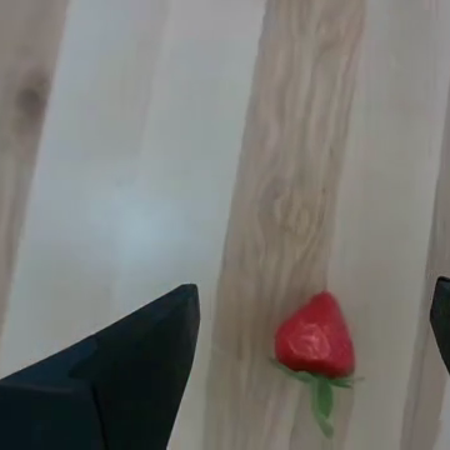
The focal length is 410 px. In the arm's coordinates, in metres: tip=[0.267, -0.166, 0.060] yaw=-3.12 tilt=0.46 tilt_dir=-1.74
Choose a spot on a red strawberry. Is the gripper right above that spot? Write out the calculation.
Red strawberry: pixel (316, 338)
Spot straight below the gripper: (285, 288)
Gap right in the picture ~ 0.010 m
Gap up in the picture ~ -0.017 m
Picture right, in the arm's axes = (cos(yaw), sin(yaw)) = (cos(-3.12), sin(-3.12)) = (-1.000, -0.022)
Picture up, in the arm's axes = (-sin(yaw), cos(yaw)) = (0.022, -1.000)
Move = gap right * picture right + gap up * picture up = 0.010 * (-1.000, -0.022) + (-0.017) * (0.022, -1.000) = (-0.010, 0.017) m
Target = tip + move = (0.267, -0.166) + (-0.010, 0.017) = (0.257, -0.149) m
Length of the move = sqrt((-0.010)**2 + 0.017**2) = 0.01972 m
Lined up (within 0.02 m)? 0.01972 < 0.02, so yes
